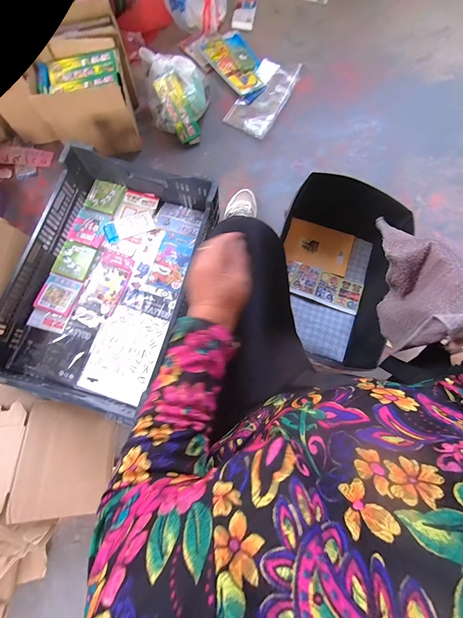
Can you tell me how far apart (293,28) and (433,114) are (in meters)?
0.64

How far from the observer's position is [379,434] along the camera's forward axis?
19.8 centimetres

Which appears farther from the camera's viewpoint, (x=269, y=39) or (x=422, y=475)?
(x=269, y=39)

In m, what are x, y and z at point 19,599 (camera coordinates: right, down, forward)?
(-0.468, 0.642, 0.628)

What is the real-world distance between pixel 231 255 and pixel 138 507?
268mm

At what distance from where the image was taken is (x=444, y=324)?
0.34 m

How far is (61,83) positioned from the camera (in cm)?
77.4

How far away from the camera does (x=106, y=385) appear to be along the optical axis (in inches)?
27.11

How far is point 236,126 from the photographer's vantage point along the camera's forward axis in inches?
39.24

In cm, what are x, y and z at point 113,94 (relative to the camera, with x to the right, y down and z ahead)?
(-31.3, -57.0, 75.4)

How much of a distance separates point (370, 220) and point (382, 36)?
3.217 feet

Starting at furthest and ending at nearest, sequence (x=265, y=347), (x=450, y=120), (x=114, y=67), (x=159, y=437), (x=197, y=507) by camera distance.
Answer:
(x=450, y=120) > (x=114, y=67) > (x=265, y=347) > (x=159, y=437) > (x=197, y=507)

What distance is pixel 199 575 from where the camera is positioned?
132mm

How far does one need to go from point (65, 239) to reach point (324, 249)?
745mm

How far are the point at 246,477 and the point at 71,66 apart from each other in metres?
1.08

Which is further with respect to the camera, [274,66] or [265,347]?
[274,66]

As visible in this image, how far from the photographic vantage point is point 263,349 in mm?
409

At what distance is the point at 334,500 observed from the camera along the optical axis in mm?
163

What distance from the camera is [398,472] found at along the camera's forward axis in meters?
0.17

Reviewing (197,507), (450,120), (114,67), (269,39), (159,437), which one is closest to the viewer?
(197,507)

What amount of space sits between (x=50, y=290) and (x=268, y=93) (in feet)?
3.29

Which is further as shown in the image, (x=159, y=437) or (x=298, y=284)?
(x=298, y=284)

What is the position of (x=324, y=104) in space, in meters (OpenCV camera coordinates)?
(0.334, -0.739, 1.026)
